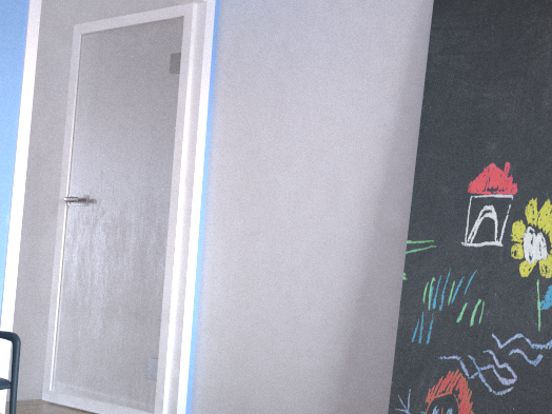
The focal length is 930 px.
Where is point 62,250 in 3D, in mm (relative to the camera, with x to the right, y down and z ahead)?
(-1158, 234, 5023)

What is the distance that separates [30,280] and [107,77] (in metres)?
1.40

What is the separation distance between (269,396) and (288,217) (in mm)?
793

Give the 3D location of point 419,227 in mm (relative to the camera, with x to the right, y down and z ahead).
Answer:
(536, 74, 3518)

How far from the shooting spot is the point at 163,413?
443cm

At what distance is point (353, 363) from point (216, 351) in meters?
0.81

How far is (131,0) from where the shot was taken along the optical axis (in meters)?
5.10

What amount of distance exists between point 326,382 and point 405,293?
2.12 feet

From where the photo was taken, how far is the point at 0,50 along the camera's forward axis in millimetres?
3709

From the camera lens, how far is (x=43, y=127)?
18.3ft

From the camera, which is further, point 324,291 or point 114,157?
point 114,157

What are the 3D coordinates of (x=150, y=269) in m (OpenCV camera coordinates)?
(-0.62, 0.31, 4.58)

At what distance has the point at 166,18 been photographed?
4661 millimetres

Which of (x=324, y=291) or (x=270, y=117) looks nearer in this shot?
(x=324, y=291)

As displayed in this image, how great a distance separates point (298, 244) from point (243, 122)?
0.69 metres

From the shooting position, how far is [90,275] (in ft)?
16.0

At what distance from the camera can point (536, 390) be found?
3093mm

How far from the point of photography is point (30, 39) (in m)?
3.80

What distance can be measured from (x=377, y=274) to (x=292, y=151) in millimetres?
729

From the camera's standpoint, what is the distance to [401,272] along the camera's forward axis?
3.71 m

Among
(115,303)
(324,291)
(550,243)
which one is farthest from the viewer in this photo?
(115,303)

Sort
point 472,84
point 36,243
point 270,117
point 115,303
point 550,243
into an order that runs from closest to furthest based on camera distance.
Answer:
1. point 550,243
2. point 472,84
3. point 270,117
4. point 115,303
5. point 36,243
